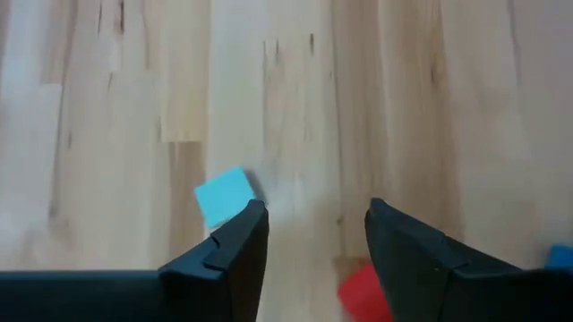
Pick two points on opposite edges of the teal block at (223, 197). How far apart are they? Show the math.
Physical size ≈ 3.7 cm
Edges: (200, 209), (249, 185)
Apparent size = √((249 - 200)² + (209 - 185)²) = 55 px
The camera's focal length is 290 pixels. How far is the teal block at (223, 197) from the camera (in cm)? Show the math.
Distance from the camera = focal length · physical size / apparent size = 290 · 3.7 / 55 = 19.5 cm
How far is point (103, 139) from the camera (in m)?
0.23
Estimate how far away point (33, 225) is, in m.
0.23
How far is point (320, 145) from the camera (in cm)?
20.6
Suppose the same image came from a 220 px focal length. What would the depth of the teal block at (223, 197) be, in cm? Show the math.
Distance from the camera = focal length · physical size / apparent size = 220 · 3.7 / 55 = 14.8 cm
